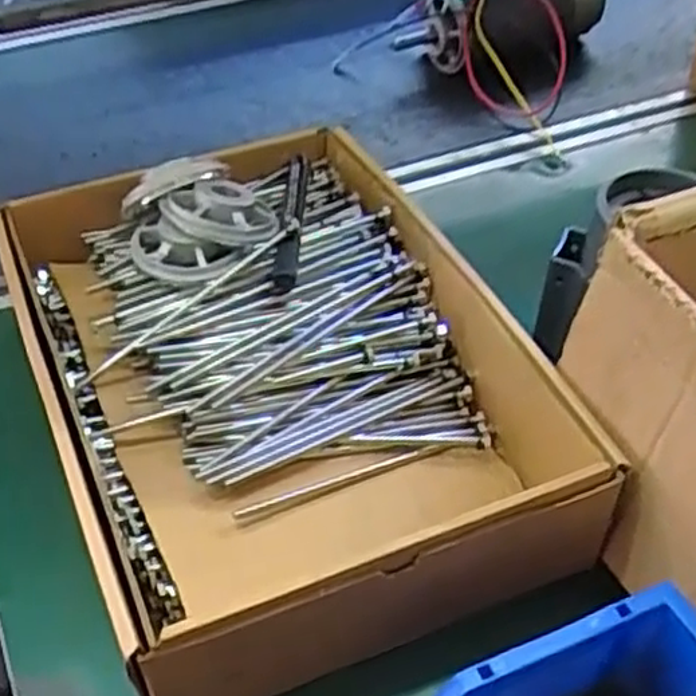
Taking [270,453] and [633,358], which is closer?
[633,358]

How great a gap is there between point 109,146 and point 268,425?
456 millimetres

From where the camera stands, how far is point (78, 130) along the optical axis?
86.8 centimetres

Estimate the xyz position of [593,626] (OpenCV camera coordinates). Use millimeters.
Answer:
(113, 129, 409)

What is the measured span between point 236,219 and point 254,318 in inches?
2.58

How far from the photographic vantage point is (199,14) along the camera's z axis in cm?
109.6

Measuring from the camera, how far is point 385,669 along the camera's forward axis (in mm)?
465

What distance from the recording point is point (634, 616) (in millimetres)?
416

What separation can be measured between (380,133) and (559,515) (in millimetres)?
545

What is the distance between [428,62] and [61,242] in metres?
0.489

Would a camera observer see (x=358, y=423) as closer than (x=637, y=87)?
Yes

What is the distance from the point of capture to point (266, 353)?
1.800ft

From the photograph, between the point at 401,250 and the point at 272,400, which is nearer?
the point at 272,400

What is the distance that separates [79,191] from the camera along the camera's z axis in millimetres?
618

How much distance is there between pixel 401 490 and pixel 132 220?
268 mm

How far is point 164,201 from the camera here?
0.580 m

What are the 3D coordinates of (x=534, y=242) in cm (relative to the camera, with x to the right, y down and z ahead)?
(16.3, -9.2, 80.3)

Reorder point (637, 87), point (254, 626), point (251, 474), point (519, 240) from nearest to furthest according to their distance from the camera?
1. point (254, 626)
2. point (251, 474)
3. point (519, 240)
4. point (637, 87)

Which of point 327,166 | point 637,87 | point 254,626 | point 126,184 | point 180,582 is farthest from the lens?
point 637,87

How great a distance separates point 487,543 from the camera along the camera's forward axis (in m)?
0.430

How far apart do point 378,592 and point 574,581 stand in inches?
5.69

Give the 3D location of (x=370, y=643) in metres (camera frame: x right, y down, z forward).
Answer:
(0.012, 0.154, 0.454)

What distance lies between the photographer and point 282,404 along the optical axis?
53.5 cm
